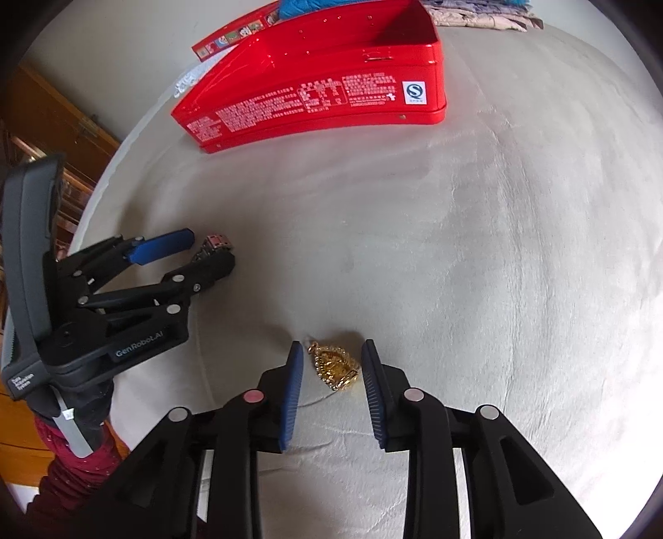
Do you know how wide the gold pendant near (337, 367) is?
A: 3.4 cm
B: 1.9 cm
B

Guess how far the large red tray near (371, 88) is from the lens.
A: 8.2 cm
B: 13.6 cm
C: 22.7 cm
D: 37.8 cm
B

What depth would a depth sensor at the camera report for the gold pendant near (337, 367)?
A: 12.3 cm
B: 20.1 cm
A

